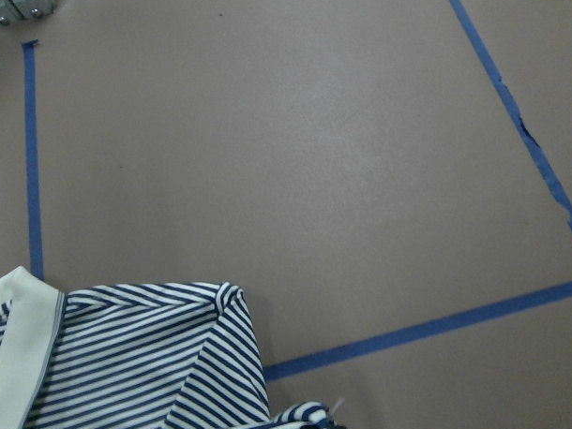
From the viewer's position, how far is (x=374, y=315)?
0.30 m

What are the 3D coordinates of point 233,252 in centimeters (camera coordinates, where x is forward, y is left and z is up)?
(32.7, 4.0, -2.9)

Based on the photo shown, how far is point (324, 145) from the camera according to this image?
358 millimetres

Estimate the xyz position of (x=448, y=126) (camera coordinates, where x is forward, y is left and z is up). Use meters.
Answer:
(0.357, -0.134, 0.072)

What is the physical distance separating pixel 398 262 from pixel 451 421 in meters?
0.11

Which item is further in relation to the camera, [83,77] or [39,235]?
[83,77]

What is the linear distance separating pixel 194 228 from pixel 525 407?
259 millimetres

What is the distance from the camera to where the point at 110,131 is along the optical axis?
374mm

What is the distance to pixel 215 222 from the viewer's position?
33.8 centimetres

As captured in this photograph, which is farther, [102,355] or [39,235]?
[39,235]

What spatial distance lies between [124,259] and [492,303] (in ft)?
0.89

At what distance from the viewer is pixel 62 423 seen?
288 mm

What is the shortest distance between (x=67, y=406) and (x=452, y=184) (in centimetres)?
32.1

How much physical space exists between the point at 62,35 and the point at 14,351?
294 mm

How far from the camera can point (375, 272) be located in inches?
12.42

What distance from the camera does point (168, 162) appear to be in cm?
36.0

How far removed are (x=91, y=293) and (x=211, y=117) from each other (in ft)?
0.56

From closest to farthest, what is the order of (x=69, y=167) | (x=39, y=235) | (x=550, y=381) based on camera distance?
(x=550, y=381) < (x=39, y=235) < (x=69, y=167)

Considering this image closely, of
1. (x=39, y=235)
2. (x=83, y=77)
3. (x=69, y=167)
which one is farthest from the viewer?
(x=83, y=77)

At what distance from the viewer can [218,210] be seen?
0.34 meters

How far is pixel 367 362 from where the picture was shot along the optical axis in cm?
29.2

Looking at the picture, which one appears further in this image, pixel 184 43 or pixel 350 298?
pixel 184 43

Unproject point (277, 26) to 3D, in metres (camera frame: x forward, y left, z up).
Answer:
(0.408, 0.008, 0.176)
